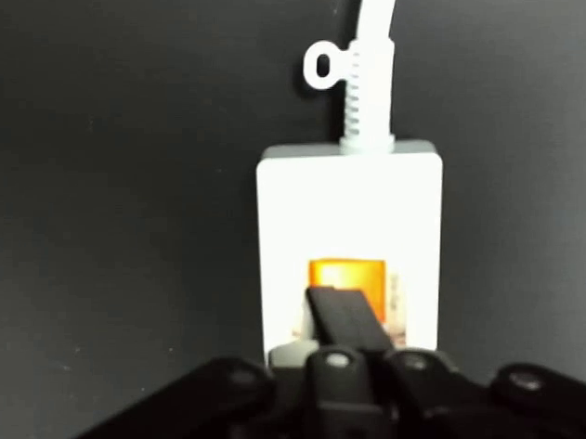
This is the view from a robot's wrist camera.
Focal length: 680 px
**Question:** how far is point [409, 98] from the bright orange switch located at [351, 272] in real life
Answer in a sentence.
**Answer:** It's about 60 millimeters.

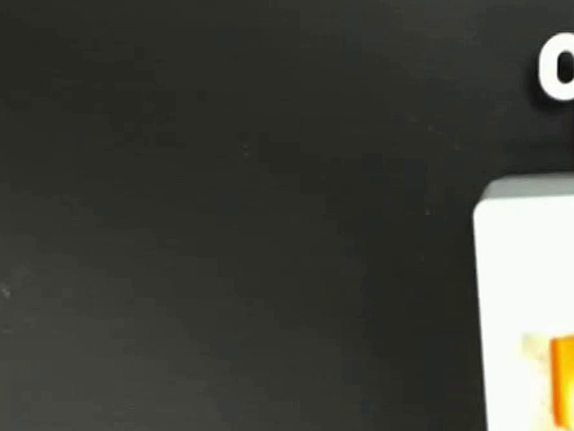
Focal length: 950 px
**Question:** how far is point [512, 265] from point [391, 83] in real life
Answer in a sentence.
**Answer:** It's about 59 millimeters.

